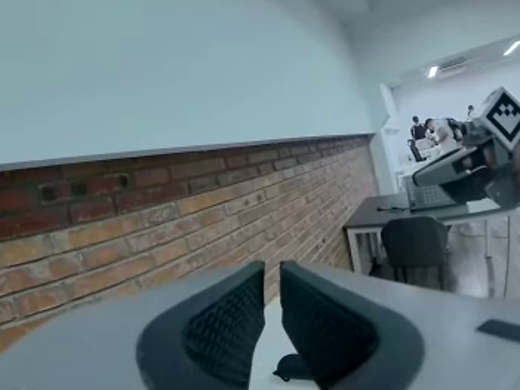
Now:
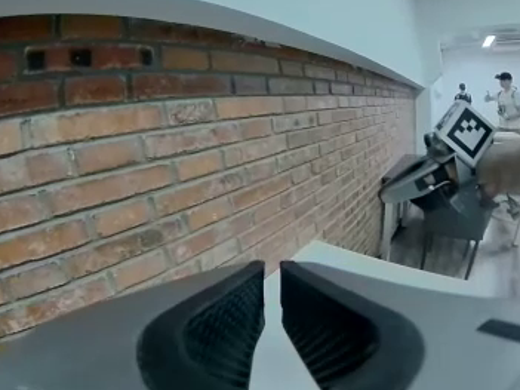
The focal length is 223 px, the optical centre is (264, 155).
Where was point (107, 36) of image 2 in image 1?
[95, 171]
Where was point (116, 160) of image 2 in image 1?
[111, 257]
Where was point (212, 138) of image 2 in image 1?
[177, 231]
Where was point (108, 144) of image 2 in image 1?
[105, 247]
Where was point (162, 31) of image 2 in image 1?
[131, 161]
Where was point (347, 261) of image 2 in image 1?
hidden
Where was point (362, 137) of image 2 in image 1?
[313, 197]
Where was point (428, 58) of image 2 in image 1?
[374, 108]
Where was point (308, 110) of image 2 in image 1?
[256, 190]
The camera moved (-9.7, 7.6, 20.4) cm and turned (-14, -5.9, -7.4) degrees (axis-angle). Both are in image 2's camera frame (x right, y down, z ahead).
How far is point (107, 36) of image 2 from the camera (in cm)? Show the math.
Same point in image 1: (95, 171)
Lens distortion: too large to triangulate
Estimated depth ≈ 32.7 cm
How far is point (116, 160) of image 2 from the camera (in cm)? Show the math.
Same point in image 1: (111, 257)
Lens distortion: too large to triangulate
Estimated depth ≈ 35.9 cm
